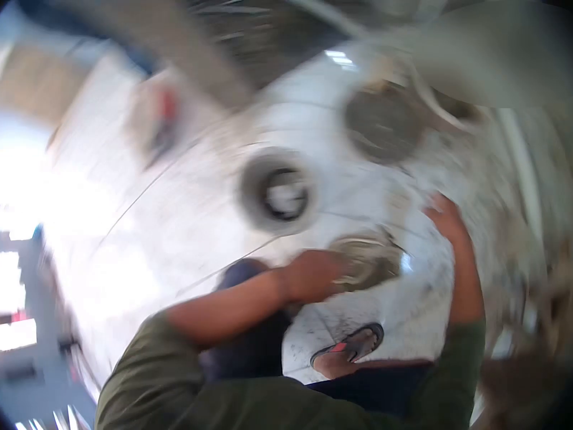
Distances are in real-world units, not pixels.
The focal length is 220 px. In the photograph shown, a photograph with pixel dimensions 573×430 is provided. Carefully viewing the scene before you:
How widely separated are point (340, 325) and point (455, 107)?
0.77m

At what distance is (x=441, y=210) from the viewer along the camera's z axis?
399mm

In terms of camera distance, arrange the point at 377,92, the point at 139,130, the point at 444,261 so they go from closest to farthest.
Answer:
the point at 377,92
the point at 444,261
the point at 139,130

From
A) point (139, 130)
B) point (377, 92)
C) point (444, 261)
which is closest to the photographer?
point (377, 92)

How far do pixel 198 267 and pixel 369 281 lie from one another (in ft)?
2.07

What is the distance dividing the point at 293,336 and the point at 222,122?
2.768ft

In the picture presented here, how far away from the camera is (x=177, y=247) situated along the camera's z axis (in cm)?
81.8

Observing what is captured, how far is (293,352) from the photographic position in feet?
2.30

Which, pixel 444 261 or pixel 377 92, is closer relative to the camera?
pixel 377 92

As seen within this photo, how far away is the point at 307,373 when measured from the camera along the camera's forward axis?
27.38 inches

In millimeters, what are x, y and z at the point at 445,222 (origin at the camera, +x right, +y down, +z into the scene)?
(339, 18, 380)

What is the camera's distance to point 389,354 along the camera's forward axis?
63.2 cm

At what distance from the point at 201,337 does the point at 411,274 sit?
0.64 meters

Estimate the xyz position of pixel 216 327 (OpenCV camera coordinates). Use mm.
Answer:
(-101, 166, 282)

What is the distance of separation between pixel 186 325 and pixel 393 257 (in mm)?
614

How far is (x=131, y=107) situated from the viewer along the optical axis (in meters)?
0.75

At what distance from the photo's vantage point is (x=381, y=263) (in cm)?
64.6

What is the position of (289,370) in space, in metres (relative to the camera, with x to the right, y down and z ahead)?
(0.020, 0.599, 0.697)

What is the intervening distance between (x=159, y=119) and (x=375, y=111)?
32.59 inches

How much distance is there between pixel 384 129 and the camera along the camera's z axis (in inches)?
22.98

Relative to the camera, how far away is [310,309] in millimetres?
688

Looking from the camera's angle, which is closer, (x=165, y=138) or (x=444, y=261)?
(x=444, y=261)
